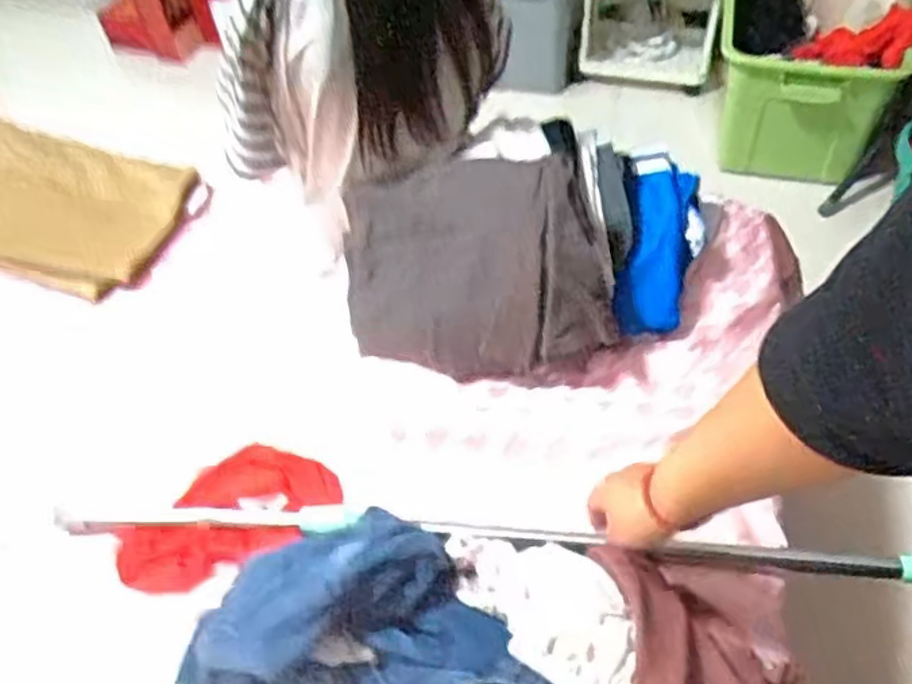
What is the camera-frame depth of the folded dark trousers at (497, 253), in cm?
87.8
